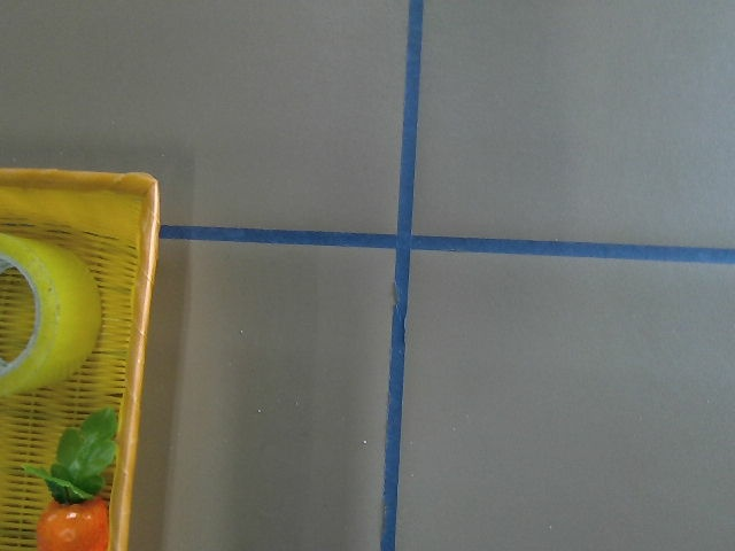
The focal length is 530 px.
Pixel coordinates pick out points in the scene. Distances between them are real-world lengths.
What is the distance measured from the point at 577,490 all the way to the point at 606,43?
1.022ft

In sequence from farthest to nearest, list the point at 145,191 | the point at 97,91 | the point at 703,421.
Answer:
the point at 97,91 > the point at 703,421 > the point at 145,191

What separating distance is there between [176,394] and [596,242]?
31.7 cm

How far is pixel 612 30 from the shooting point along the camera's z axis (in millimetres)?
372

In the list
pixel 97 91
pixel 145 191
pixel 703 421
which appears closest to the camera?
pixel 145 191

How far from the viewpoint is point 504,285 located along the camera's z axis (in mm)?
372

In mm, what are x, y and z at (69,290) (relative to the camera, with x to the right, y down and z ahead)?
(-199, 11, 353)

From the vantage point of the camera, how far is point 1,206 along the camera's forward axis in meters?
0.369

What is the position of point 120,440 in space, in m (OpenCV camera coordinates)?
(-0.152, 0.102, 0.324)

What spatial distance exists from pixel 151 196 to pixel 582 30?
0.315 m

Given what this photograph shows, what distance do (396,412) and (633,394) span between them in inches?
6.37

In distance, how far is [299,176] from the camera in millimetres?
387

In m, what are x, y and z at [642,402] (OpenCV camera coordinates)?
(0.186, 0.088, 0.361)

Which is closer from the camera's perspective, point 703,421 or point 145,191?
point 145,191

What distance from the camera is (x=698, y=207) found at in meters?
0.363

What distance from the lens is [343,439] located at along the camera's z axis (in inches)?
14.76

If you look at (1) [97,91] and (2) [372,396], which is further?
(1) [97,91]

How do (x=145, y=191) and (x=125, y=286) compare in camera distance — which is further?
(x=125, y=286)

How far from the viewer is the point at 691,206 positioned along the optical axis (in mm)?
364

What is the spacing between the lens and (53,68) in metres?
0.407

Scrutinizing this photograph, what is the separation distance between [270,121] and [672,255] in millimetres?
299

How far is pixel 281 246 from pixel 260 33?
6.28 inches

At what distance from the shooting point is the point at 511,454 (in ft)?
1.201
